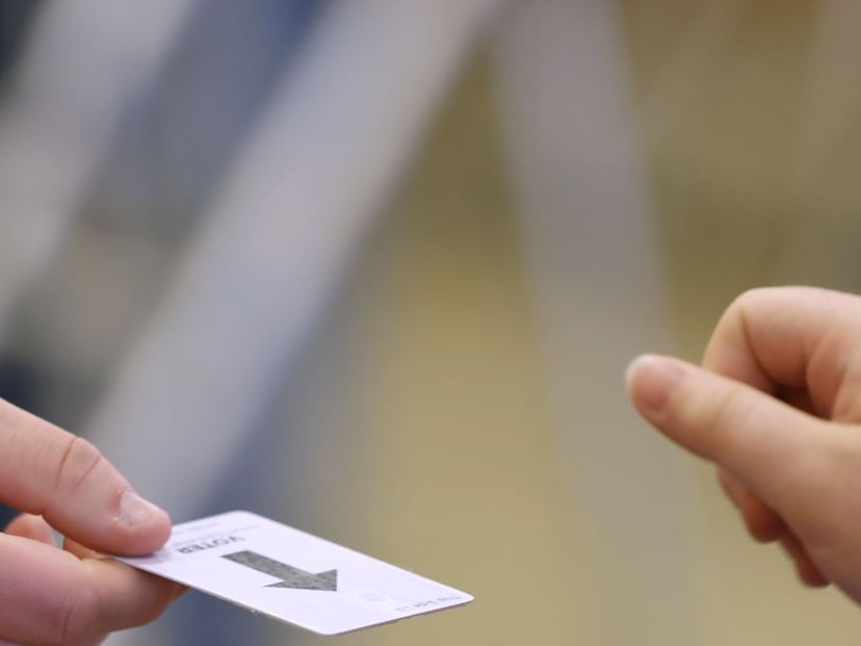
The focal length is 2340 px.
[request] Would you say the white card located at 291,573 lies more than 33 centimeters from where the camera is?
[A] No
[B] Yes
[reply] [B]
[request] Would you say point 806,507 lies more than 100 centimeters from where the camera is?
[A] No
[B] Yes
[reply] [A]
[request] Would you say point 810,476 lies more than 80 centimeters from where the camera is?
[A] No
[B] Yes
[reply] [A]
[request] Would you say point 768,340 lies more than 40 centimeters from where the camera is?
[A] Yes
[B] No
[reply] [A]
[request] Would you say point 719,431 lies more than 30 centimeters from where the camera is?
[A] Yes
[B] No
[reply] [A]
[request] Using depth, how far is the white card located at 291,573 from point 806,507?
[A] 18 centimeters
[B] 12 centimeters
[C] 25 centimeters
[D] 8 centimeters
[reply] [B]
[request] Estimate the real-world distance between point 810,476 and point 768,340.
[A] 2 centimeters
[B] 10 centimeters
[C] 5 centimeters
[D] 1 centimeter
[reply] [C]
